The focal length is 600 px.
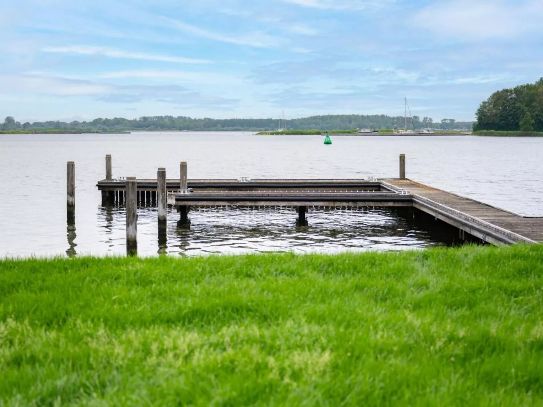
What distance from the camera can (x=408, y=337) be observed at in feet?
18.7

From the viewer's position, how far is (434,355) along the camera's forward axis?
531cm

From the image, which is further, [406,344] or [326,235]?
[326,235]

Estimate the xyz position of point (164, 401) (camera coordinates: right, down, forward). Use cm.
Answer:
(-77, 143, 433)

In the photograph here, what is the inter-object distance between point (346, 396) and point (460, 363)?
1.30 metres

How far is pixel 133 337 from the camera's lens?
560cm

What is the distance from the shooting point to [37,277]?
7939 millimetres

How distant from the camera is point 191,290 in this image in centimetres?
727

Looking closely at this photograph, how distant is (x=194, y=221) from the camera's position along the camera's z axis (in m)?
25.5

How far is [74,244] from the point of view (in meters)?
20.9

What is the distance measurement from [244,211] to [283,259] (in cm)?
1946

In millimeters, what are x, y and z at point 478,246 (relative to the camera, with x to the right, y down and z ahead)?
(3952, 818, 11542)

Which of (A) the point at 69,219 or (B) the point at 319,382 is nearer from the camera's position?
(B) the point at 319,382

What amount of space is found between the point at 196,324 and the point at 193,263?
2.85 meters

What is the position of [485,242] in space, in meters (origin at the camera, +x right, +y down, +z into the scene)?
(5.80, 1.07, 16.41)

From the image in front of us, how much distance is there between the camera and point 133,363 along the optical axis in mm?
5064

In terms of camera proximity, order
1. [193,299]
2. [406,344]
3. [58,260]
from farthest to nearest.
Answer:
[58,260] → [193,299] → [406,344]

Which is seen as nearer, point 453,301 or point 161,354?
point 161,354

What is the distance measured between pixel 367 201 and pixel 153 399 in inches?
758

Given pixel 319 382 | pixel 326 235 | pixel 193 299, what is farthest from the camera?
pixel 326 235

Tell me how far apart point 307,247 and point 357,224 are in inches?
229

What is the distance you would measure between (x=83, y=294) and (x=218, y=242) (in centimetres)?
1368

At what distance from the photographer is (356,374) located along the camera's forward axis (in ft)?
15.7
